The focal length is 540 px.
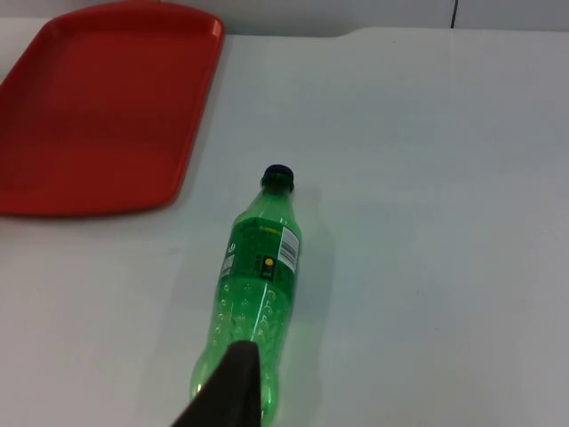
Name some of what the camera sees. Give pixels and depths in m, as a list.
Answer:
- tray [99, 107]: 0.647 m

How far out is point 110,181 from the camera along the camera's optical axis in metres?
0.564

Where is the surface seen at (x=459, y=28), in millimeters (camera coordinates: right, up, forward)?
(230, 263, 715)

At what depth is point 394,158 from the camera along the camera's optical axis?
1.853 feet

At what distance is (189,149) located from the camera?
1.926 ft

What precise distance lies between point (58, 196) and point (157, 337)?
0.676ft

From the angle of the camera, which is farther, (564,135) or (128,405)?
(564,135)

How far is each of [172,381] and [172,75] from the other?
409 millimetres

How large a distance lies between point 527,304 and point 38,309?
41.0 cm

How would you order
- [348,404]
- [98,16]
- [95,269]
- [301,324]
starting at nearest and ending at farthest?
[348,404]
[301,324]
[95,269]
[98,16]

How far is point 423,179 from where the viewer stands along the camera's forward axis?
0.544 metres

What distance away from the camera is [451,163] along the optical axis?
556 mm

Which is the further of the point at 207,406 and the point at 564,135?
the point at 564,135

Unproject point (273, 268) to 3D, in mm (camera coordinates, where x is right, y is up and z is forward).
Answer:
(-8, -30, 414)

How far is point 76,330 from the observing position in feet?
1.493

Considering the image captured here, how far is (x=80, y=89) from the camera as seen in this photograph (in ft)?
2.206

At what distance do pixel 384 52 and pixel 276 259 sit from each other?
39.3cm

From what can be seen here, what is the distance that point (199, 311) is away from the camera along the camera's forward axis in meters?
0.459
